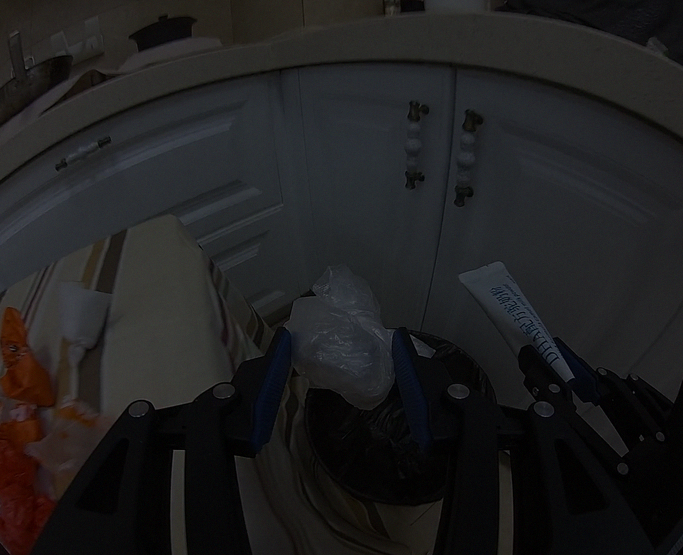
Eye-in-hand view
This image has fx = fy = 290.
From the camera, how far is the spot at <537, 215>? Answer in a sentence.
The scene depth at the spot at <537, 215> is 0.271 m.
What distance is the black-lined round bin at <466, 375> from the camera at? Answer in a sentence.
From the look of it, the black-lined round bin at <466, 375> is 0.410 m from the camera.
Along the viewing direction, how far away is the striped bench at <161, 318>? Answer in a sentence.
The photo places the striped bench at <161, 318> at a depth of 0.201 m.
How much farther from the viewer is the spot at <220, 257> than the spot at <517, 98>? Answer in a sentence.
The camera's distance to the spot at <220, 257> is greater than its distance to the spot at <517, 98> by 0.436 m.
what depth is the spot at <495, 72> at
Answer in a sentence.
The distance from the camera to the spot at <495, 72> is 0.221 m.
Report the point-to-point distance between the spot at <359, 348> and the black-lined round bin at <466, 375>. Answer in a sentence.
A straight line from the spot at <359, 348> to the black-lined round bin at <466, 375> would be 0.368 m long.
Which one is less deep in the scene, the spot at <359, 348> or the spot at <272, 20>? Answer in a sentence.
Comparing how far the spot at <359, 348> and the spot at <272, 20> are from the camera, the nearer is the spot at <359, 348>.
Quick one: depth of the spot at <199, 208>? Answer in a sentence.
The scene depth at the spot at <199, 208> is 0.565 m.
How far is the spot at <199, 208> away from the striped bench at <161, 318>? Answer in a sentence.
Measured in 3D, the distance from the spot at <199, 208> to the striped bench at <161, 318> is 0.435 m.
